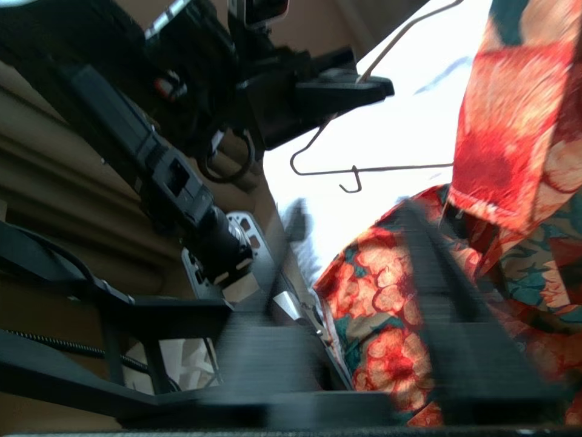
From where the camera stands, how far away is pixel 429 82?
0.647 meters

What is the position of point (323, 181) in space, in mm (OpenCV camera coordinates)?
(58, -65, 699)

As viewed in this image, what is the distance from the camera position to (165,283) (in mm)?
1995

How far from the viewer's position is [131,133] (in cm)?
51.6

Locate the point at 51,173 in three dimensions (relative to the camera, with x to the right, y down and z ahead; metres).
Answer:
(-0.785, -0.148, 1.348)

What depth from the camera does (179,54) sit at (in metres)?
0.364

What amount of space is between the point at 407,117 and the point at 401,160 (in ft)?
0.271

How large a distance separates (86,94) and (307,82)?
0.294 metres

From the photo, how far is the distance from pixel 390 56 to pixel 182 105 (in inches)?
18.71

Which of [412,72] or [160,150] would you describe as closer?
[160,150]

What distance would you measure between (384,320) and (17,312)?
1.575m

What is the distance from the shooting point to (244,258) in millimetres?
716

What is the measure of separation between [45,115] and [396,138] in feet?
3.481

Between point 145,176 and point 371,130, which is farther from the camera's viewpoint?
point 371,130

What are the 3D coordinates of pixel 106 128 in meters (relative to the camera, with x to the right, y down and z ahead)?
(-0.222, -0.108, 0.491)

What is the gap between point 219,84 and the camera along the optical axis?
379mm

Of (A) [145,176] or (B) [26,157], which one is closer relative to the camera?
(A) [145,176]

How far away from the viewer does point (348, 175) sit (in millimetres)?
669

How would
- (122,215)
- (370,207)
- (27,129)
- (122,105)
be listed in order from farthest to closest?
1. (122,215)
2. (27,129)
3. (370,207)
4. (122,105)

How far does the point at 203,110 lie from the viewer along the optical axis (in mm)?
393

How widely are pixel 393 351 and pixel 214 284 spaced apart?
34.7cm

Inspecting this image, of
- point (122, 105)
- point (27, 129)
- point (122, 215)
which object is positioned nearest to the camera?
point (122, 105)

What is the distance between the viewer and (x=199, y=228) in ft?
2.107
